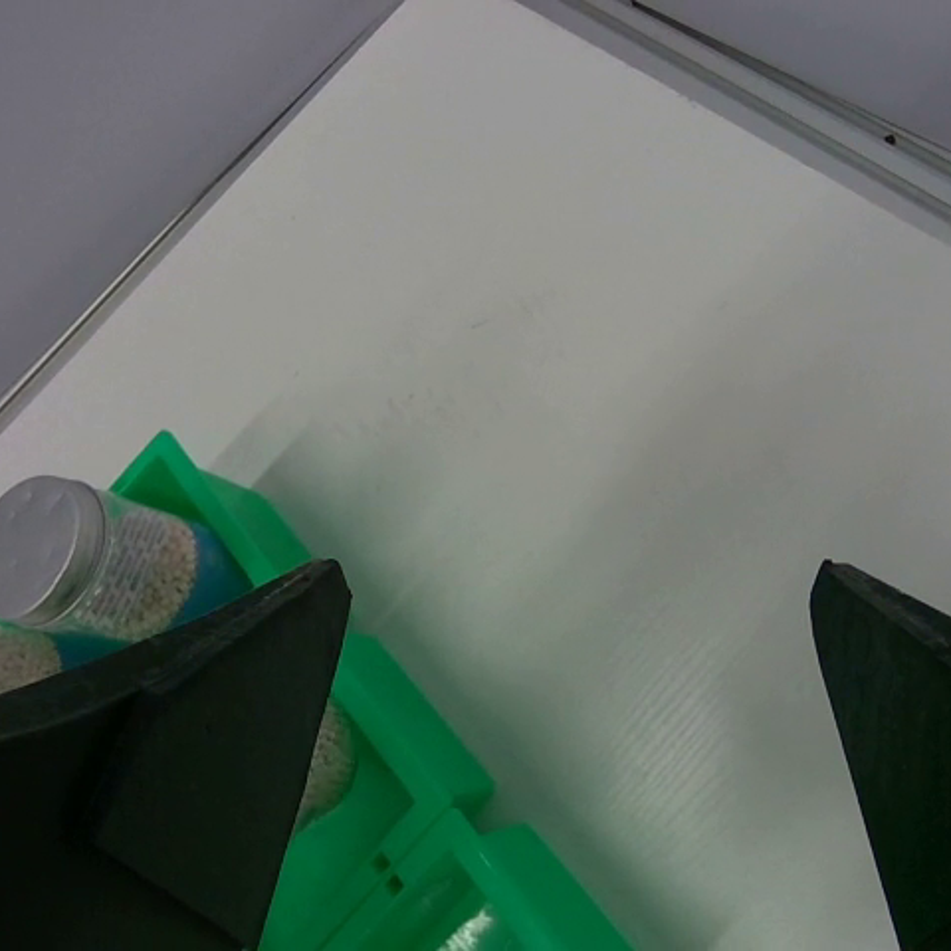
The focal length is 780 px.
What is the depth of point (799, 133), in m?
0.44
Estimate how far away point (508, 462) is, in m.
0.41
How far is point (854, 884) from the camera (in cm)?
30.5
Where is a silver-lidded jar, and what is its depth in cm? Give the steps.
Pixel: (68, 555)
Edges: (91, 633), (128, 501)
Size in the image = √((128 - 91)² + (633 - 501)²) = 137 px
Actual size ≈ 5.4 cm
Distance from the camera = focal length · actual size / size in the image = 780 · 5.4 / 137 = 30.7 cm
